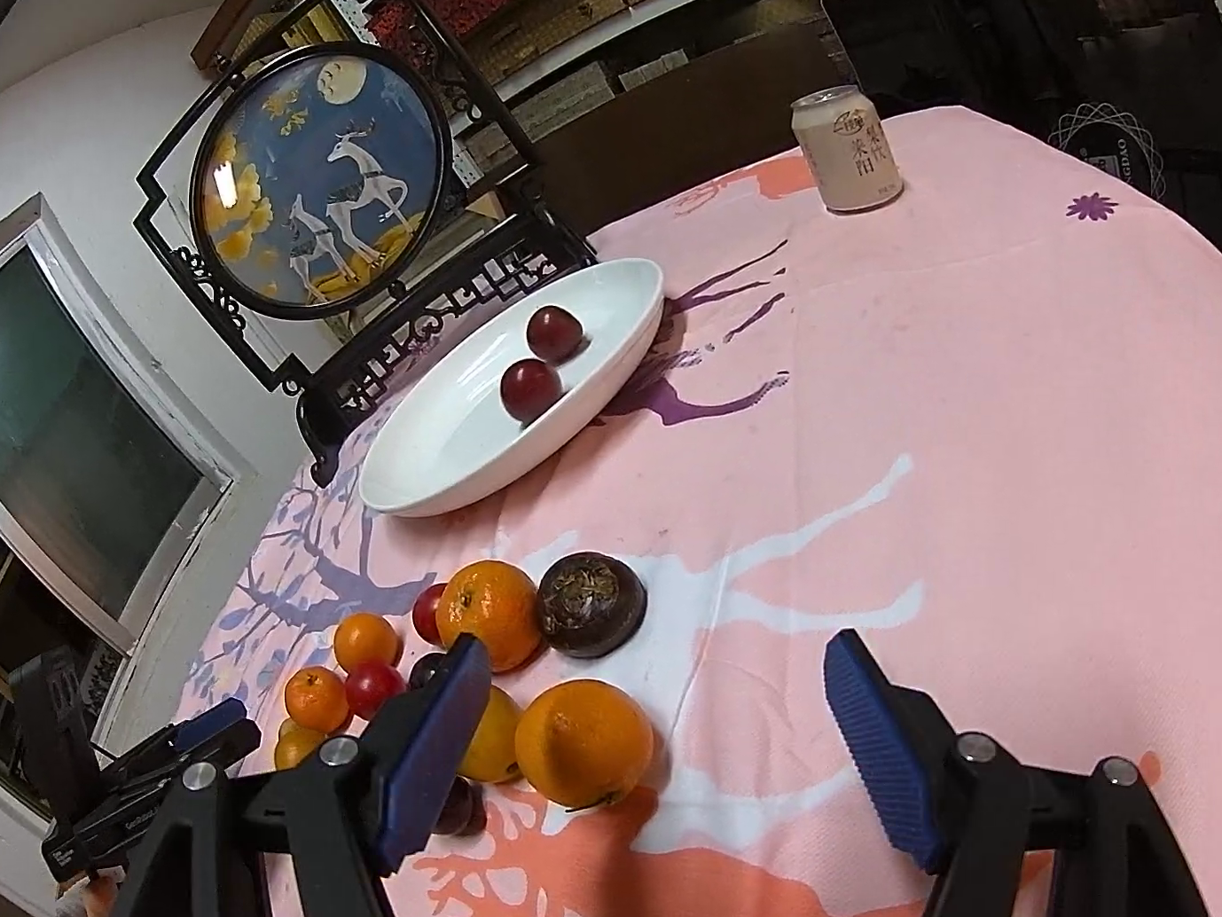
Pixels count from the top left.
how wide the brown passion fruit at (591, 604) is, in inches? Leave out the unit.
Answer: 1.6
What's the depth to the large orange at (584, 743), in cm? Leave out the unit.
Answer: 13.8
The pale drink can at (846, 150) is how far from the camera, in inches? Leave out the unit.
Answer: 12.0
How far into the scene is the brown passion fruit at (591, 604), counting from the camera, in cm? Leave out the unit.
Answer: 19.0
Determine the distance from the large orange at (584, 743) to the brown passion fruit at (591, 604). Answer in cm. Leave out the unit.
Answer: 6.0
